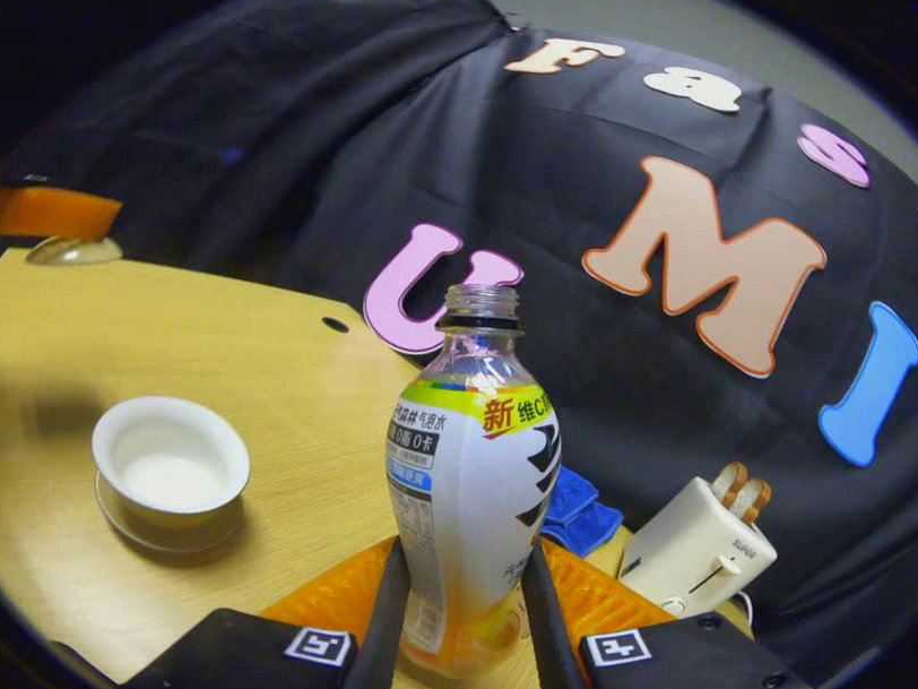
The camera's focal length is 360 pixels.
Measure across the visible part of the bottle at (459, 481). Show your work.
True size: about 4.7 cm
Edge pixels: (389, 481), (554, 481)
Size in pixels = 554 - 389 = 165 px
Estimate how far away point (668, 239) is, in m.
0.49
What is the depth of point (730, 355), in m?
0.45
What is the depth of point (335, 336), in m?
0.61
